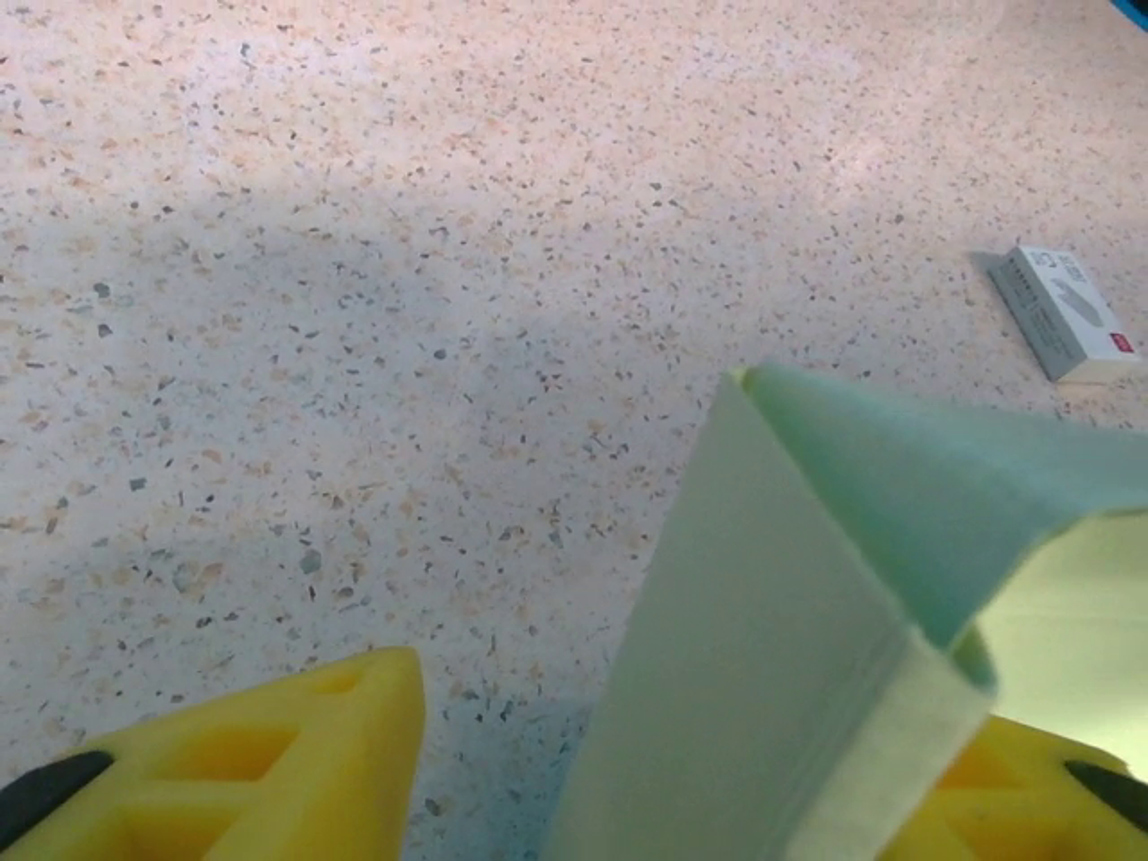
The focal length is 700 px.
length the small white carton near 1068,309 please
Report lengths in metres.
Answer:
0.060 metres.
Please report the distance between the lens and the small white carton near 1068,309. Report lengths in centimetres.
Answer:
25.5 centimetres.
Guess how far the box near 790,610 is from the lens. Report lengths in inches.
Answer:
2.3 inches.
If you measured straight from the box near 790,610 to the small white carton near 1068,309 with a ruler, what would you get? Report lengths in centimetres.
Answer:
26.3 centimetres.
